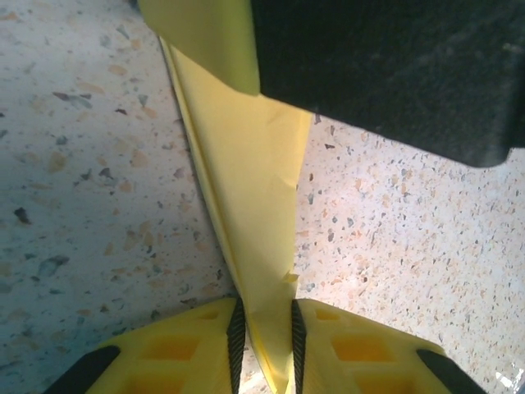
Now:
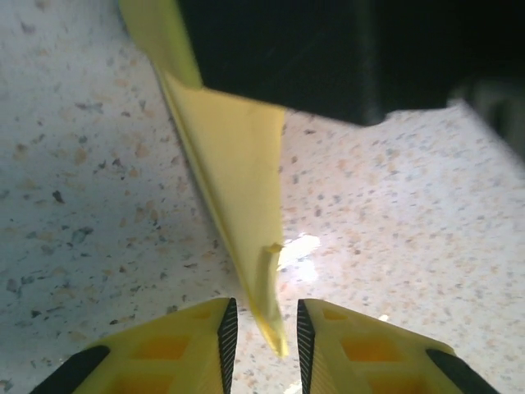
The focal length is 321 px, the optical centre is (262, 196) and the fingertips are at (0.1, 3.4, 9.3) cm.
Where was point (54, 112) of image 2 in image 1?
[23, 101]
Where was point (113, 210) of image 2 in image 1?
[97, 234]
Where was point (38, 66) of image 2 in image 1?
[3, 34]
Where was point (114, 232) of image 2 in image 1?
[96, 262]
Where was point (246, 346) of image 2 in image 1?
[243, 389]
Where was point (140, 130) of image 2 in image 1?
[138, 132]
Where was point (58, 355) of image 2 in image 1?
out of view
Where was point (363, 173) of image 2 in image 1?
[378, 194]
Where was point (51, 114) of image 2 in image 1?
[18, 103]
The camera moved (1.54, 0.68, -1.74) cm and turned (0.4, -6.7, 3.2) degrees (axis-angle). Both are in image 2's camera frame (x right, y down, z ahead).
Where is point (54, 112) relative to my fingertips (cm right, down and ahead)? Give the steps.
Same point in image 1: (23, 101)
Lens distortion: small
Without the rotation = (23, 101) rotated by (-0.4, 6.7, -3.2) degrees = (73, 122)
Disparity in x = 73 - 54 = 19 px
Pixels from centre = 73 - 262 = -189 px
Depth = (focal length * move right - pixels from centre * move ahead) / disparity = (321 * 1.54 - (-189) * (-1.74)) / 19 = (494.34 - 328.86) / 19 = 165.48 / 19 = 8.7 cm
Right of the camera = (x - centre x) * depth / focal length = (54 - 262) * 8.7 / 321 = -5.6 cm
Down from the camera = (y - centre y) * depth / focal length = (112 - 196) * 8.7 / 321 = -2.3 cm
Offset = (right, down, depth) - fingertips = (-5.6, -2.3, 8.7) - (0.1, 3.4, 9.3) = (-5.7, -5.7, -0.6) cm
Would the fingertips close on that exact spot? no
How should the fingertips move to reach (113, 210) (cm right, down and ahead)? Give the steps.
Same point in image 1: (97, 234)
Lens distortion: small
Without the rotation = (97, 234) rotated by (-0.4, 6.7, -3.2) degrees = (144, 242)
Disparity in y = 242 - 210 = 32 px
Pixels from centre = 242 - 196 = 46 px
Depth = (focal length * move down - pixels from centre * move ahead) / disparity = (321 * 0.68 - 46 * (-1.74)) / 32 = (218.28 - (-80.04)) / 32 = 298.32 / 32 = 9.3 cm
Right of the camera = (x - centre x) * depth / focal length = (113 - 262) * 9.3 / 321 = -4.3 cm
Down from the camera = (y - centre y) * depth / focal length = (210 - 196) * 9.3 / 321 = 0.4 cm
Offset = (right, down, depth) - fingertips = (-4.3, 0.4, 9.3) - (0.1, 3.4, 9.3) = (-4.4, -3.0, 0.0) cm
Would the fingertips close on that exact spot? no
